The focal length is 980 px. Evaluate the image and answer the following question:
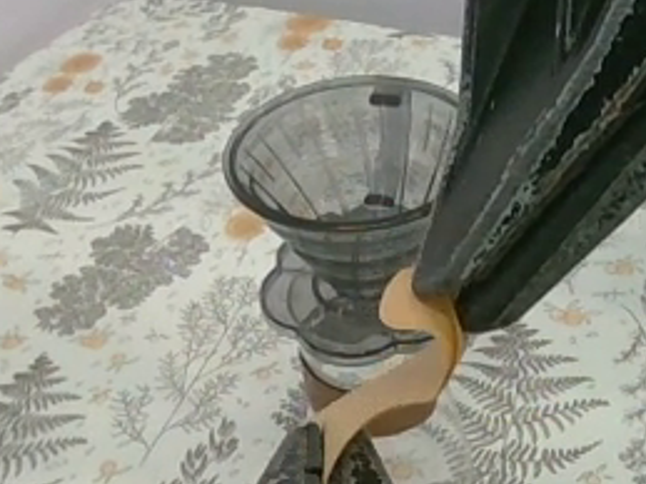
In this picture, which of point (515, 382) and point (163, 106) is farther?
point (163, 106)

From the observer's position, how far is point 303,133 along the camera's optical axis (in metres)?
0.427

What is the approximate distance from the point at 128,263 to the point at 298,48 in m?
0.320

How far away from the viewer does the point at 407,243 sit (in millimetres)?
376

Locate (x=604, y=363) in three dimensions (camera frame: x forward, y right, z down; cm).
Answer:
(56.7, 16.5, 7.1)

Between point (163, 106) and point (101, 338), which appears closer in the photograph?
point (101, 338)

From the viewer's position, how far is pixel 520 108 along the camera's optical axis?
0.452ft

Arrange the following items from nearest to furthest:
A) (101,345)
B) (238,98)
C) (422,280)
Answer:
1. (422,280)
2. (101,345)
3. (238,98)

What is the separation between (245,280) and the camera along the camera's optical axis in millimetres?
665

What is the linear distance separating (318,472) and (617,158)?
0.056 meters

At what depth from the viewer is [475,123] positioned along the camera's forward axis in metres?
0.150

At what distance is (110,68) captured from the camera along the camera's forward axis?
0.933m

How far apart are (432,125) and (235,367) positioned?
24.0 cm

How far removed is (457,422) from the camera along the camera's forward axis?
1.783ft

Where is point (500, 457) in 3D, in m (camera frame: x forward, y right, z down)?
(0.521, 0.096, 0.117)

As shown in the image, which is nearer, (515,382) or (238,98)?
(515,382)

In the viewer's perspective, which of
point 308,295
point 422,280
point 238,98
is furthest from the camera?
point 238,98

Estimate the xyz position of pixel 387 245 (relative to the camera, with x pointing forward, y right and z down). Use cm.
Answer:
(37.2, 2.5, 0.2)

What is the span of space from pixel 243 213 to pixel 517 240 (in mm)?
599

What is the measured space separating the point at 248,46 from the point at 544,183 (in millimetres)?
834

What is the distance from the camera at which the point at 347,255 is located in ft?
1.243

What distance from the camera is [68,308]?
0.662 meters

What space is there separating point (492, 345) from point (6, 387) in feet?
0.994
